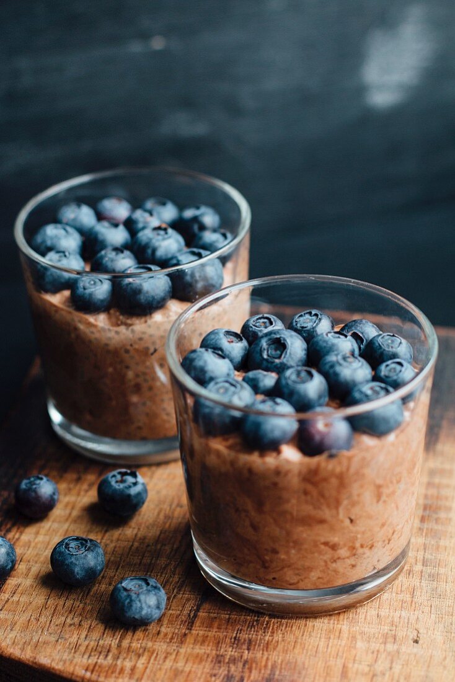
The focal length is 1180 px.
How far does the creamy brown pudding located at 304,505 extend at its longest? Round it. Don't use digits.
Seven centimetres.
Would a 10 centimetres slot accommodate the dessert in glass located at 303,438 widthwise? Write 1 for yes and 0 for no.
1
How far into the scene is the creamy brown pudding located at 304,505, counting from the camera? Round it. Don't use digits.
Thirty-four centimetres.
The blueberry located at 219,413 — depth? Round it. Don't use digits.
Thirty-three centimetres.
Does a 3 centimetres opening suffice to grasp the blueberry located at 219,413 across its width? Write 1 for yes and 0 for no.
1
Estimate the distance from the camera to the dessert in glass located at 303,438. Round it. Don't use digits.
Thirty-three centimetres.
